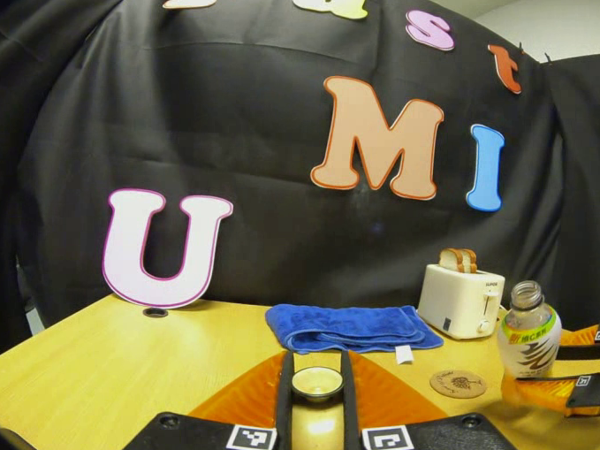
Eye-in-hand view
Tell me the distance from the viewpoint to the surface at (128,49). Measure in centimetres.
From the viewpoint of this photo, the surface at (128,49) is 55 centimetres away.
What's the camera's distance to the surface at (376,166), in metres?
From the lens, the surface at (376,166) is about 0.68 metres away.
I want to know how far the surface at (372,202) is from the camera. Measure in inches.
From where the picture was taken, the surface at (372,202) is about 28 inches away.
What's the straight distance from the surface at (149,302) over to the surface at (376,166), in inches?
A string stretched from the surface at (149,302) to the surface at (376,166) would measure 26 inches.
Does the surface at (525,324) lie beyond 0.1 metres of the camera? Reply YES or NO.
YES
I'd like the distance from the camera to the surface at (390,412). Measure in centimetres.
From where the picture was taken, the surface at (390,412) is about 8 centimetres away.
